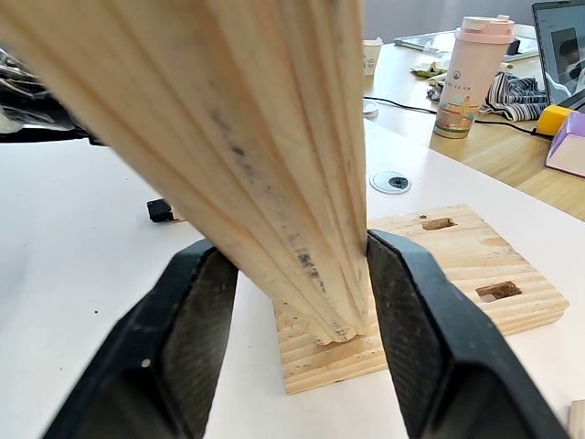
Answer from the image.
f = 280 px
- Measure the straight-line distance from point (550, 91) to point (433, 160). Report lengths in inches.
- approximately 14.2 in
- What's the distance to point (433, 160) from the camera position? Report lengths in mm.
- approximately 431 mm
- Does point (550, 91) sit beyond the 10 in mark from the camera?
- yes
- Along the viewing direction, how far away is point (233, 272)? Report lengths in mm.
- approximately 87 mm
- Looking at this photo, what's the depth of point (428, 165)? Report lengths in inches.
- approximately 16.5 in
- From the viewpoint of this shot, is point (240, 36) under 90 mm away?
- yes
